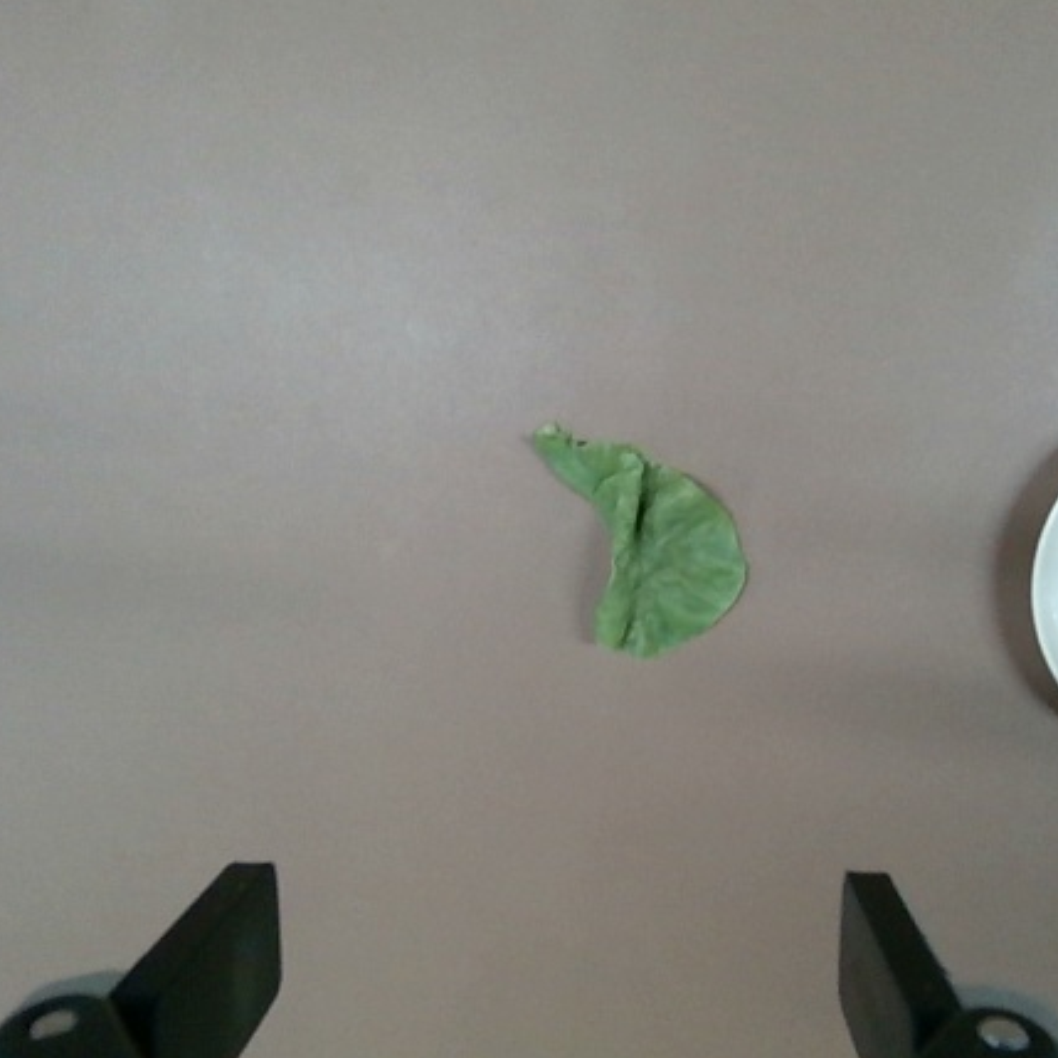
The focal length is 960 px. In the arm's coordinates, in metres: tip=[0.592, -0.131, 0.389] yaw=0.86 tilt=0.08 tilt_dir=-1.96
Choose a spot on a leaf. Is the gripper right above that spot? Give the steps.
Leaf: at (676, 570)
Spot straight below the gripper: (654, 590)
Error right in the picture ≈ 0.014 m
Error up in the picture ≈ 0.011 m
Picture right, in the arm's axes = (cos(yaw), sin(yaw)) = (cos(0.86), sin(0.86)) = (0.652, 0.758)
Picture up, in the arm's axes = (-sin(yaw), cos(yaw)) = (-0.758, 0.652)
Move = error right × picture right + error up × picture up = 0.014 × (0.652, 0.758) + 0.011 × (-0.758, 0.652) = (0.001, 0.018) m
Target = tip + move = (0.592, -0.131) + (0.001, 0.018) = (0.593, -0.113) m
Length of the move = √(0.001² + 0.018²) = 0.018 m
Lined up (within 0.02 m)? 0.018 < 0.02, so yes
